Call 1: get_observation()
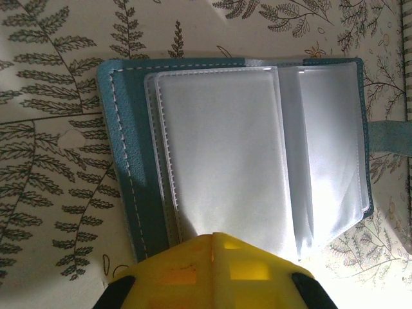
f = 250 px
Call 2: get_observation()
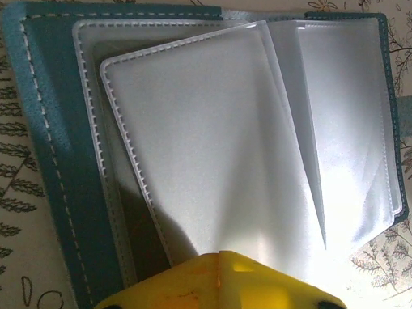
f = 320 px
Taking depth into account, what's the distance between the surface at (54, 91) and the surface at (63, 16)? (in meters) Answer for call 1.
0.022 metres
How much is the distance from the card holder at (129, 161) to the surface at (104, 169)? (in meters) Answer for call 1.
0.009 metres
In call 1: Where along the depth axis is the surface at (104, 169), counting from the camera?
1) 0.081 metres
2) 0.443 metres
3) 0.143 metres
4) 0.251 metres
1) 0.081 metres
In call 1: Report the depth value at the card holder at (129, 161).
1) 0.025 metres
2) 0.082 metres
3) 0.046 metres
2) 0.082 metres
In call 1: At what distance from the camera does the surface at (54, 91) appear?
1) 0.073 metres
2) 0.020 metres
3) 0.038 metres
1) 0.073 metres
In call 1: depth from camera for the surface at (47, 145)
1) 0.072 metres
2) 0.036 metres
1) 0.072 metres
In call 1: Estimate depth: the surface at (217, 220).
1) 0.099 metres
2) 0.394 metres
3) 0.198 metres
1) 0.099 metres
